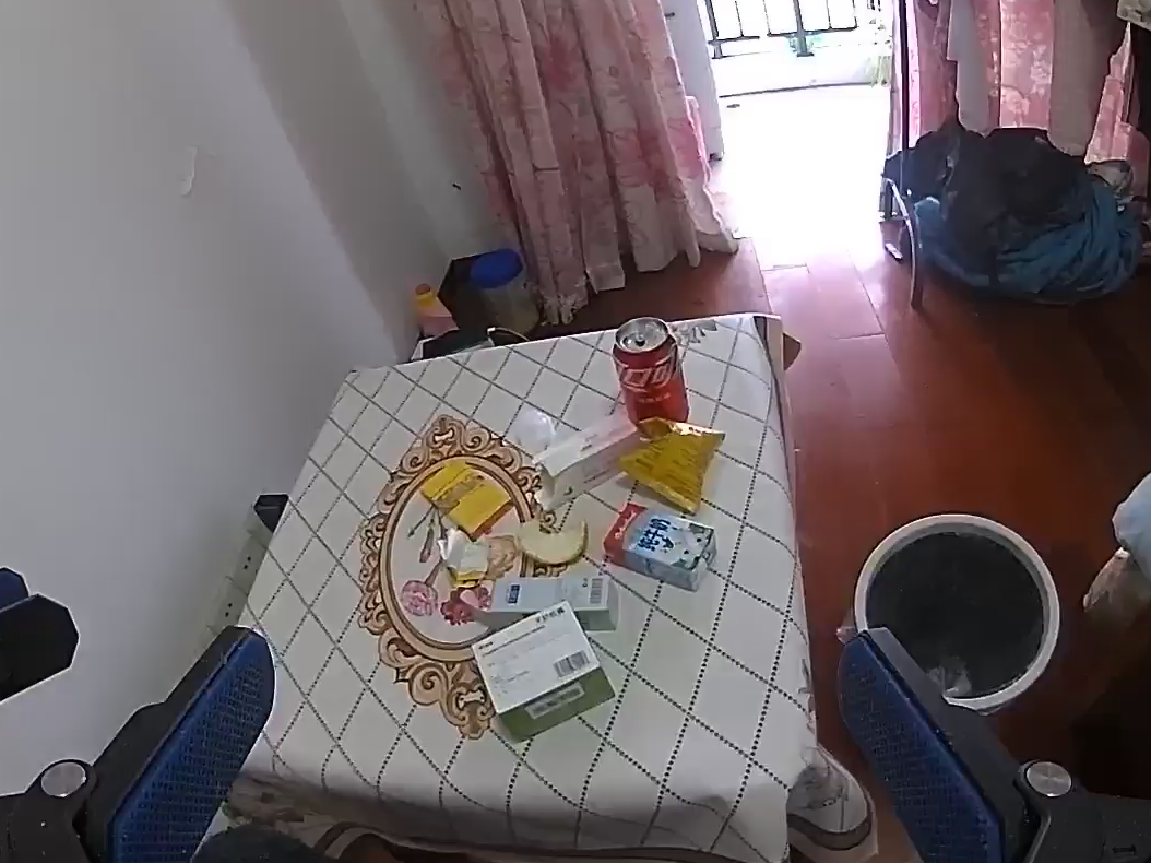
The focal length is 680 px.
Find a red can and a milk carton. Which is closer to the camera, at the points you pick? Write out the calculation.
Red can: pixel (652, 367), depth ≈ 62.1 cm
Milk carton: pixel (663, 545), depth ≈ 55.5 cm
Compare the depths: 55.5 < 62.1
Closer to the camera: milk carton
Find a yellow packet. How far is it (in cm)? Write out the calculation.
Location: (672, 465)
Opposite edges: (631, 451), (707, 475)
Size in pixels = √((707 - 631)² + (475 - 451)²) = 80 px
Real size ≈ 7.4 cm
Depth = focal length × real size / size in pixels = 680 × 7.4 / 80 = 62.9 cm
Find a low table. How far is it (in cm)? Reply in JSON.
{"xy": [693, 747], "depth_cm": 45.2}
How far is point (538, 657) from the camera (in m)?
0.479
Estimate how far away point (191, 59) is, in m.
0.848
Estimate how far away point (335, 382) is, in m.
1.257
